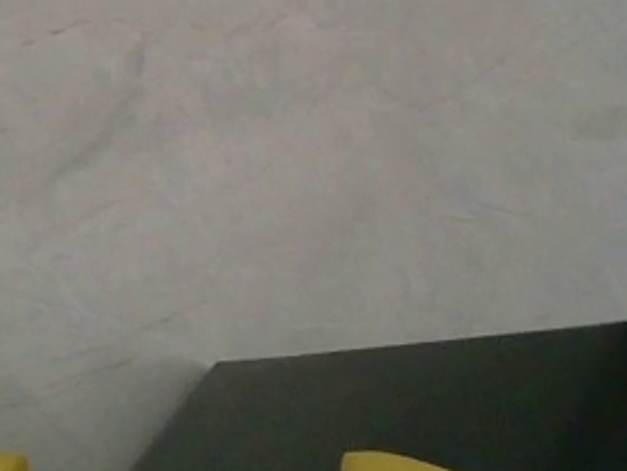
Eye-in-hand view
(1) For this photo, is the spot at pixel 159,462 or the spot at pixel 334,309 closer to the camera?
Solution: spot at pixel 159,462
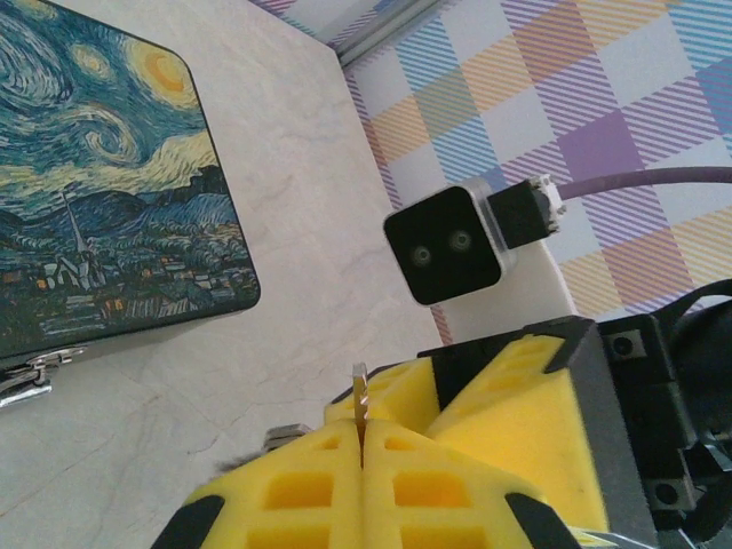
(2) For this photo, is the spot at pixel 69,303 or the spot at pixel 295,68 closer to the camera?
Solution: spot at pixel 69,303
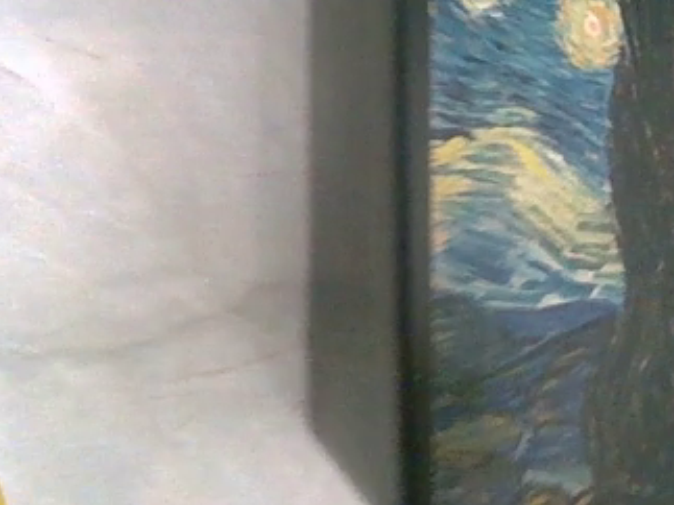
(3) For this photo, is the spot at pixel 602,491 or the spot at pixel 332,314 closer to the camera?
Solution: spot at pixel 602,491
